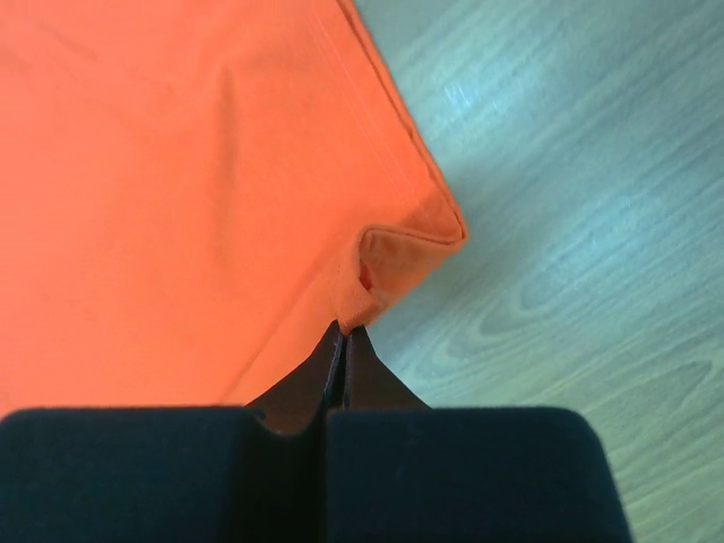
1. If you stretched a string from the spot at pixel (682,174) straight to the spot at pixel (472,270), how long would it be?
It comes to 99 mm.
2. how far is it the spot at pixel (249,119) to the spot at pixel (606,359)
211 mm
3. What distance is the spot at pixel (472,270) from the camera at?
216 mm.
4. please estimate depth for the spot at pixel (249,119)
220 mm or so.
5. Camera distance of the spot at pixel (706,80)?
That's 182 mm.
